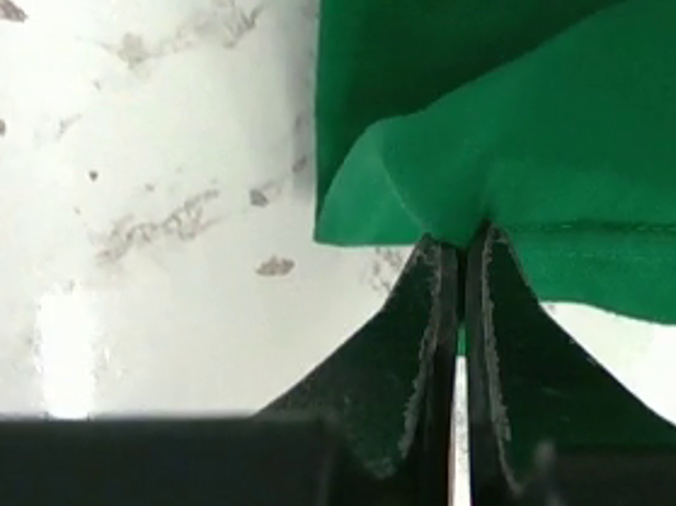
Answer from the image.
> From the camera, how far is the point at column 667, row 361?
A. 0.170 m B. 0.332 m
B.
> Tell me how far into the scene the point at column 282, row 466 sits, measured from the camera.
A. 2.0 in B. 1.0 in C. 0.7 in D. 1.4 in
D.
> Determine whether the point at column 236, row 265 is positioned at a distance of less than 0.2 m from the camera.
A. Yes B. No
B.
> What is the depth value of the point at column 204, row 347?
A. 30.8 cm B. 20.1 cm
A.
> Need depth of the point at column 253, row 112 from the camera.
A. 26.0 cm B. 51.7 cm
A.
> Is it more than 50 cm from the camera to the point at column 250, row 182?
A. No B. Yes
A.
